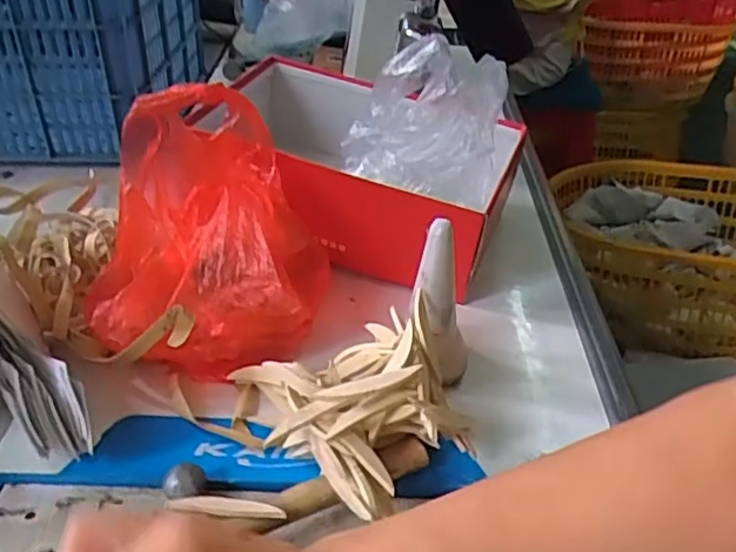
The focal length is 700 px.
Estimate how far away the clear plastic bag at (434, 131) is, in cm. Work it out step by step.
Opposite edges: (441, 34), (397, 187)
Actual size ~ 14.8 cm
Apparent size = sqrt((441 - 397)**2 + (187 - 34)**2) = 159 px
Distance = focal length * actual size / apparent size = 700 * 14.8 / 159 = 65.2 cm
